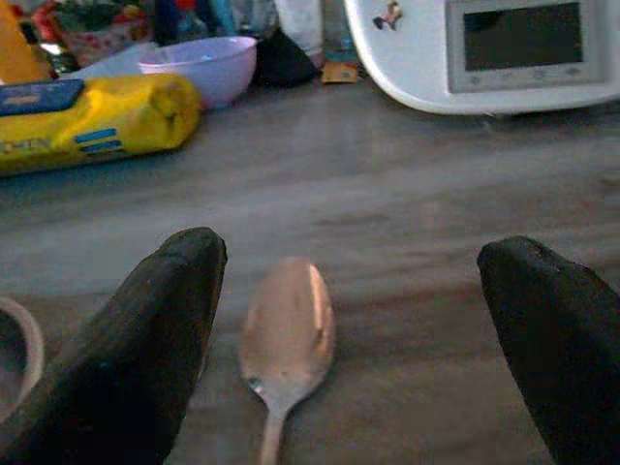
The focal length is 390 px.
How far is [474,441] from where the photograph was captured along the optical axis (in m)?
0.131

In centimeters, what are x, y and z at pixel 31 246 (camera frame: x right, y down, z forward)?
(-18.7, 1.4, 26.2)

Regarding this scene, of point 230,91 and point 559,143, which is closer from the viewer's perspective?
point 559,143

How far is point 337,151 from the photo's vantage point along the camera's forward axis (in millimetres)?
329

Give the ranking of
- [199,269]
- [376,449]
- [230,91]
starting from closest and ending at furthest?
1. [199,269]
2. [376,449]
3. [230,91]

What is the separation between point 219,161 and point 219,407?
0.231m

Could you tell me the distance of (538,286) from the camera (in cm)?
7.7

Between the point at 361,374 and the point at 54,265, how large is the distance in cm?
19.9

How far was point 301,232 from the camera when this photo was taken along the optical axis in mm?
241

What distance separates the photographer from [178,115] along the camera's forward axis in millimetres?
344

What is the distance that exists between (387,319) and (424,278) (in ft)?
0.108

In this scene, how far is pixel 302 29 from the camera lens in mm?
511

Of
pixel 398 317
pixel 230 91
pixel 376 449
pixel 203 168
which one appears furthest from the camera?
pixel 230 91

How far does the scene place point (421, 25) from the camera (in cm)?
32.9

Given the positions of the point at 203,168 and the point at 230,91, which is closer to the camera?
the point at 203,168

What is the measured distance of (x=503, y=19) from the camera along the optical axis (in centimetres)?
31.8

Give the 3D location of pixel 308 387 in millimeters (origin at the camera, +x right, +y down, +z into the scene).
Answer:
(-1, 62, 152)

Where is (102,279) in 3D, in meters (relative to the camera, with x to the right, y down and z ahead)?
(-0.119, 0.030, 0.224)

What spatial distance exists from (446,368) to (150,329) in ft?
0.417

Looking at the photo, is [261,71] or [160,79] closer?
[160,79]

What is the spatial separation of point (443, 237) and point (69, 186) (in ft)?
0.995

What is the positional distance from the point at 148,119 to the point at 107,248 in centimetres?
12.4

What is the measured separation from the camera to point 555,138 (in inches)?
12.00
